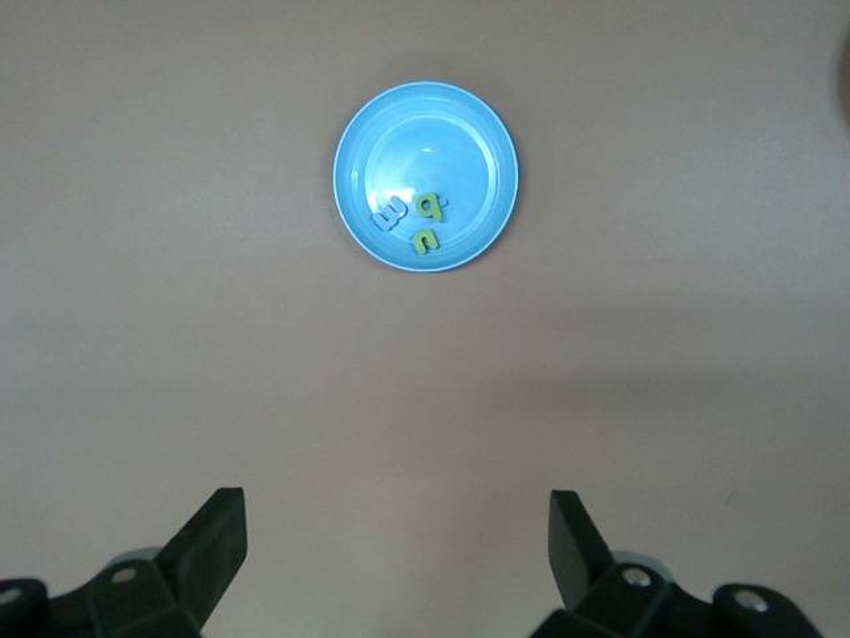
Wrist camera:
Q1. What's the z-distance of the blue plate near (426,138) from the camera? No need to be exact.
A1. 56 cm

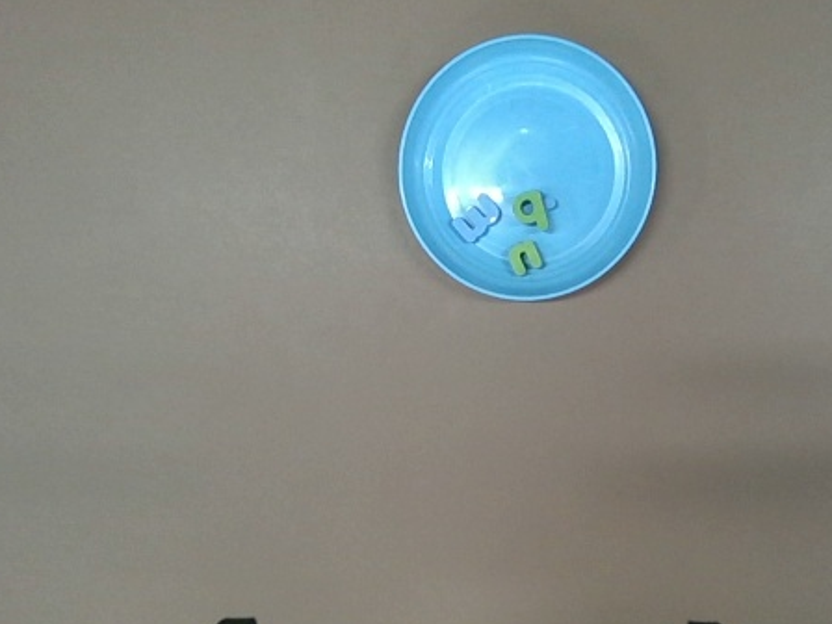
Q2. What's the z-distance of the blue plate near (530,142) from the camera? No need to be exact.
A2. 57 cm

